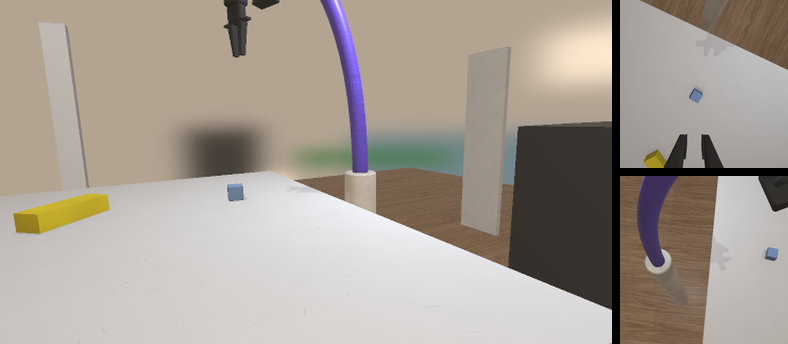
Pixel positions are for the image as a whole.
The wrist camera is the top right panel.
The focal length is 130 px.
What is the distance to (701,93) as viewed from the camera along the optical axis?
44.3cm

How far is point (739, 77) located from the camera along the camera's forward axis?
463mm

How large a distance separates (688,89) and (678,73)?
0.212 ft

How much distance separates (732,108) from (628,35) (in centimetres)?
42.9

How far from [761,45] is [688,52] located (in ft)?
3.61

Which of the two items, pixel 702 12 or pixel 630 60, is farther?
pixel 702 12

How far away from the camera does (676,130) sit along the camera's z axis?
483 millimetres

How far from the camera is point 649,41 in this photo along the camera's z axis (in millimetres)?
414

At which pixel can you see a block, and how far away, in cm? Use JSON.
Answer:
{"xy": [696, 95], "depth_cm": 42.8}

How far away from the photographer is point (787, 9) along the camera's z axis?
1.27 m

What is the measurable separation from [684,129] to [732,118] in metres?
0.18

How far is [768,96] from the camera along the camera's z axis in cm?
48.5

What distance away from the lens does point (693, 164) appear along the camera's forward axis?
0.52 meters

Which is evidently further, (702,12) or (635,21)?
(702,12)

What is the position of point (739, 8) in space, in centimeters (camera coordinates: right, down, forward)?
(32.3, -69.1, 122.6)

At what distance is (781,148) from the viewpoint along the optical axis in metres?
0.53

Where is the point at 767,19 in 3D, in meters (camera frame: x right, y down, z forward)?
(0.588, -0.603, 1.267)
